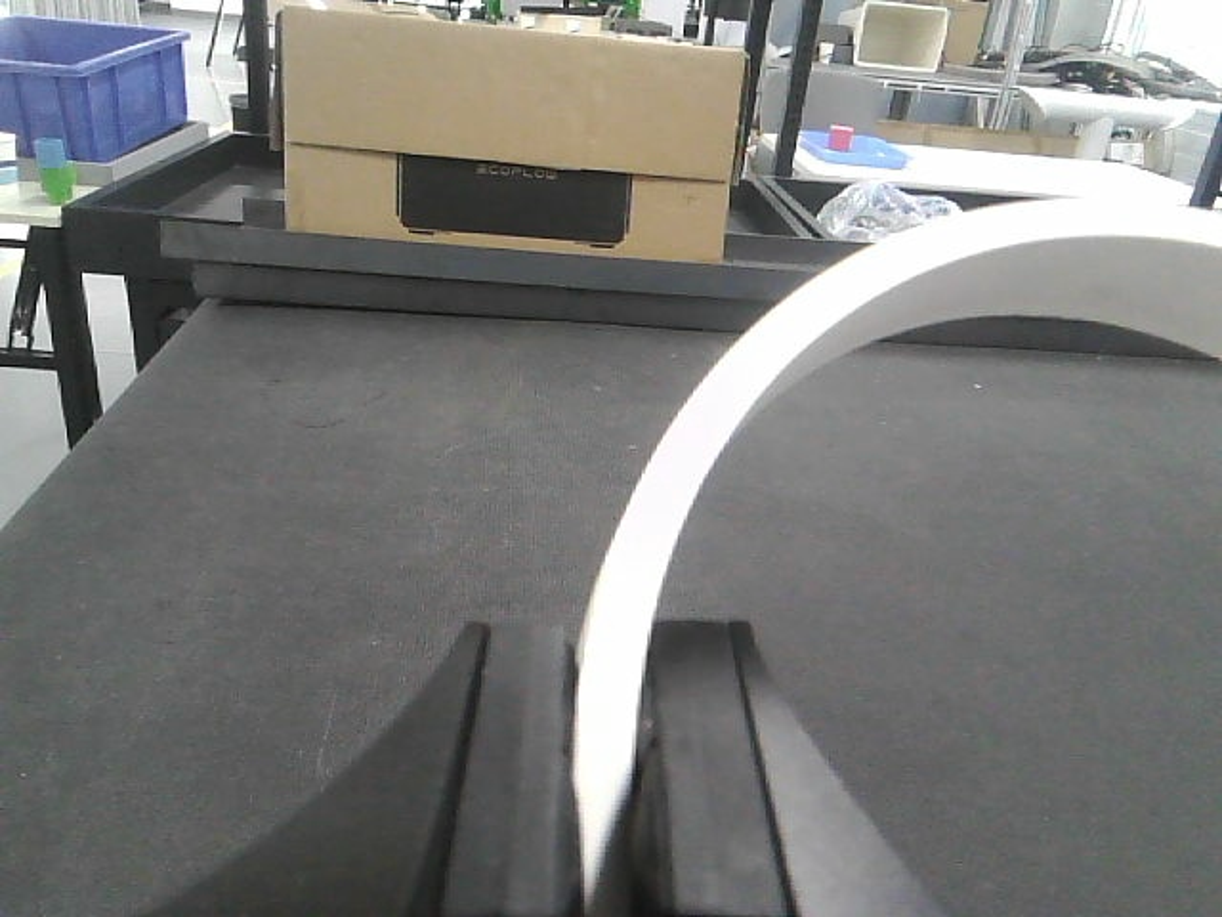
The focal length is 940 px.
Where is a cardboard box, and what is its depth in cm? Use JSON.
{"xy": [506, 127], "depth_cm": 96.0}
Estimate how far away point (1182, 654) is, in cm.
60.7
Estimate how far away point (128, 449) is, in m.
0.722
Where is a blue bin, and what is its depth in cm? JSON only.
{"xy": [86, 88], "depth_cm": 144.7}
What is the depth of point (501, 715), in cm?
8.7
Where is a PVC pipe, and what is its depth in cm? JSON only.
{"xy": [726, 413], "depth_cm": 11.2}
